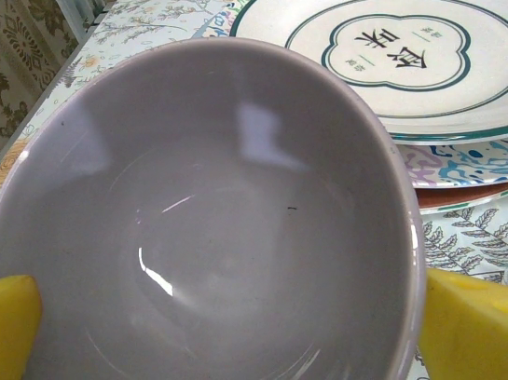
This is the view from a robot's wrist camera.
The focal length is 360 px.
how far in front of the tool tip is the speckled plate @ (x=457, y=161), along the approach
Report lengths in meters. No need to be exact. About 0.08 meters along the axis.
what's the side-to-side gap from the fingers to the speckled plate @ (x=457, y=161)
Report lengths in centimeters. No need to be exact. 11 centimeters to the right, more or less.
